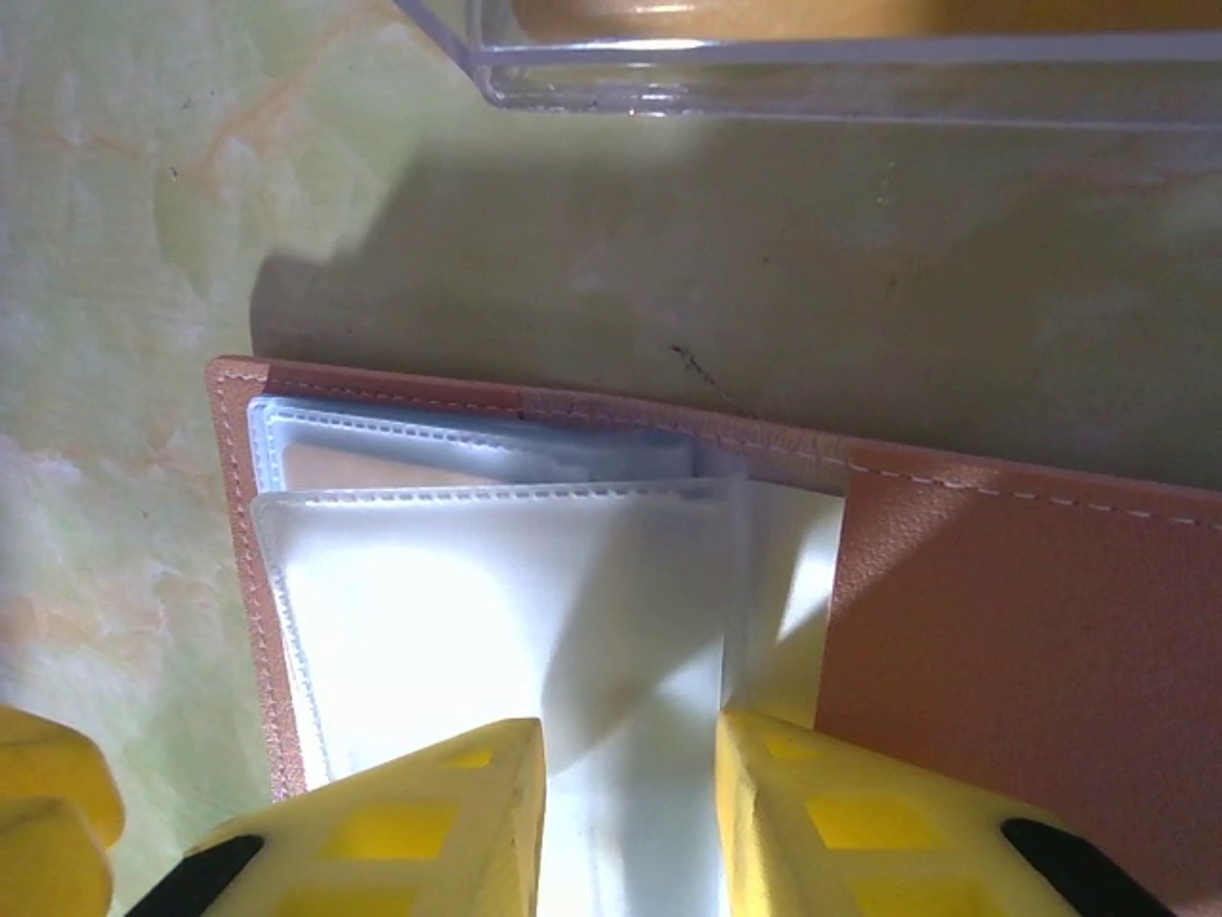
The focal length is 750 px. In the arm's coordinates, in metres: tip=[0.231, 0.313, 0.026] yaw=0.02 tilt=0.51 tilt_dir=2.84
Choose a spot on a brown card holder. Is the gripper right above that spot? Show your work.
Brown card holder: at (1030, 650)
Spot straight below the gripper: (635, 744)
Offset right in the picture ≈ 0.041 m
Offset up in the picture ≈ 0.020 m
Picture right, in the arm's axes = (cos(yaw), sin(yaw)) = (cos(0.02), sin(0.02)) = (1.000, 0.020)
Picture up, in the arm's axes = (-sin(yaw), cos(yaw)) = (-0.020, 1.000)
Move = offset right × picture right + offset up × picture up = 0.041 × (1.000, 0.020) + 0.020 × (-0.020, 1.000) = (0.041, 0.021) m
Target = tip + move = (0.231, 0.313) + (0.041, 0.021) = (0.272, 0.334) m
Length of the move = √(0.041² + 0.021²) = 0.046 m
Lined up (within 0.02 m)? 0.046 ≥ 0.02, so no
